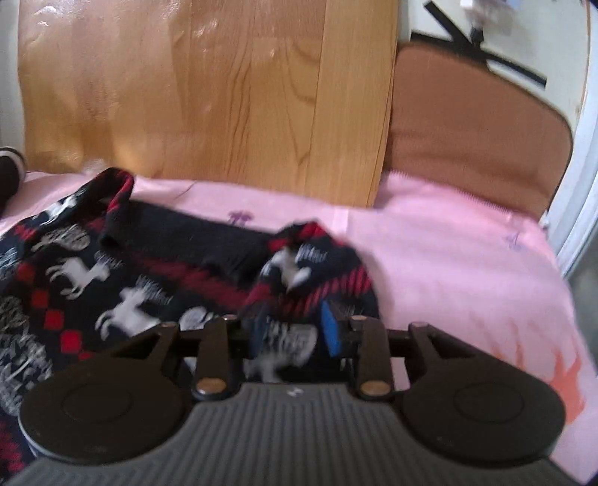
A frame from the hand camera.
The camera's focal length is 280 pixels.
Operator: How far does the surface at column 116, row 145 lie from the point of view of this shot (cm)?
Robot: 32.5 cm
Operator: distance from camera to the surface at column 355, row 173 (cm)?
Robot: 29.7 cm
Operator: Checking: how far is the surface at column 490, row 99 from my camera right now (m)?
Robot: 0.223 m
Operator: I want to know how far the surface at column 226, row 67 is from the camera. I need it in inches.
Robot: 10.0 in
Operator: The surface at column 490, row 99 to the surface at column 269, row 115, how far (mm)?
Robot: 254 mm
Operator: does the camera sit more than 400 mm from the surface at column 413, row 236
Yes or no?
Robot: no
